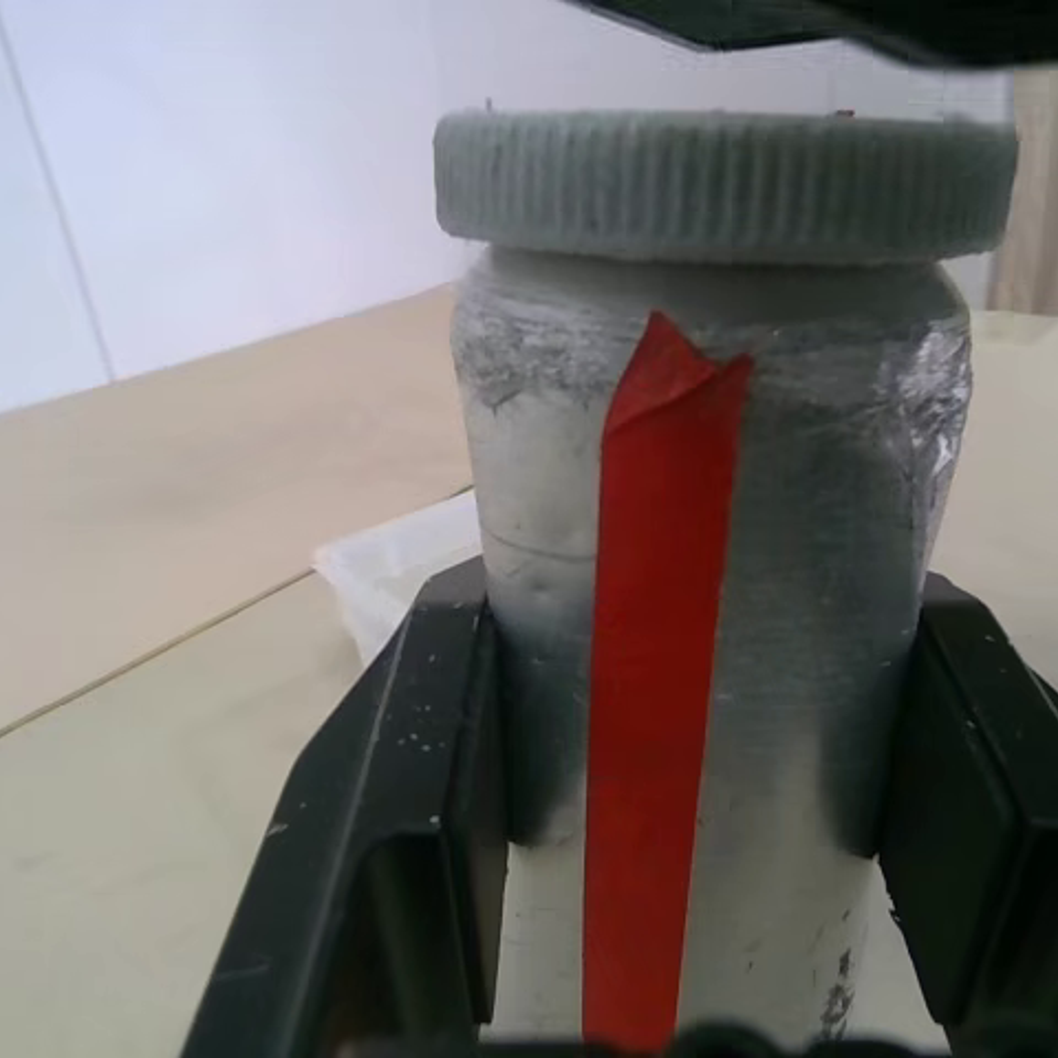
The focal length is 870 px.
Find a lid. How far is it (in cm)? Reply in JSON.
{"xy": [726, 181], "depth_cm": 5.8}
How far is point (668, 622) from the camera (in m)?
0.07
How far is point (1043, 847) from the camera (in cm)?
6.2
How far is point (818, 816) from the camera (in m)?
0.08
